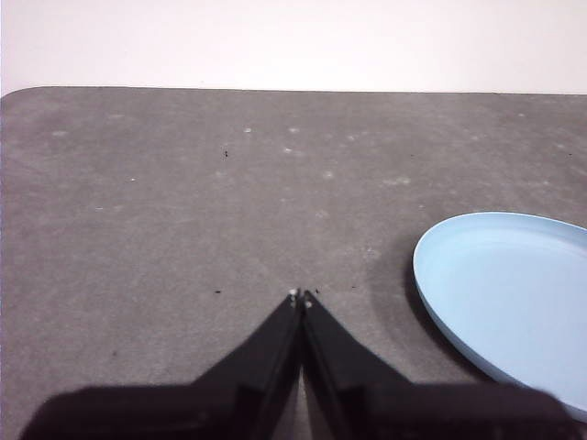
In the actual world, the plate at pixel [514, 293] is how far from the spot at [81, 153]? In m, please. No need to be exact.
0.46m.
How much more distant from the viewpoint is the spot at [454, 174] than the spot at [299, 265]? In m, please. No need to be exact.
0.16m.
Which lies at a shorter distance from the camera: the spot at [81, 153] or the plate at pixel [514, 293]?
The plate at pixel [514, 293].
More than 0.1m between the camera and the spot at [475, 303]?
Yes.
The spot at [232, 194] is it farther from camera than the spot at [188, 144]?
No.
